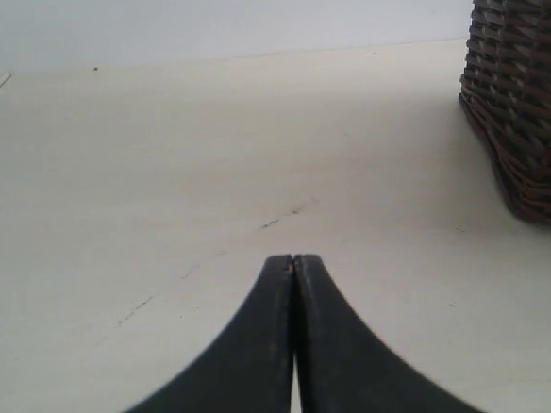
Report fingertip-to-basket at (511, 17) range. Report lengths in cm. Answer in JSON. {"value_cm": 35}
